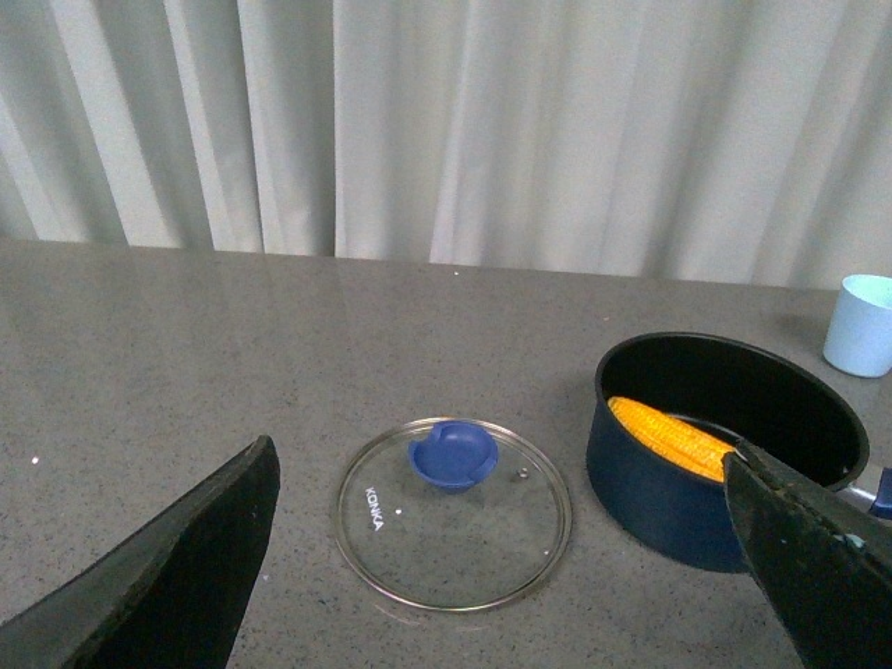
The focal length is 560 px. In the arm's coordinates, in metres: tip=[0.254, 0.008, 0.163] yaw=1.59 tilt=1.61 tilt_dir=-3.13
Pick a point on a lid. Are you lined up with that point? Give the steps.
Lid: at (453, 517)
Spot straight below the gripper: below the picture
Gap right in the picture ≈ 0.005 m
Gap up in the picture ≈ 0.208 m
Picture right, in the arm's axes = (cos(yaw), sin(yaw)) = (cos(1.59), sin(1.59)) = (-0.019, 1.000)
Picture up, in the arm's axes = (-sin(yaw), cos(yaw)) = (-1.000, -0.019)
Move = gap right × picture right + gap up × picture up = 0.005 × (-0.019, 1.000) + 0.208 × (-1.000, -0.019) = (-0.208, 0.001) m
Target = tip + move = (0.254, 0.008) + (-0.208, 0.001) = (0.046, 0.009) m
Length of the move = √((-0.208)² + 0.001²) = 0.208 m
Lined up (within 0.02 m)? 0.208 ≥ 0.02, so no
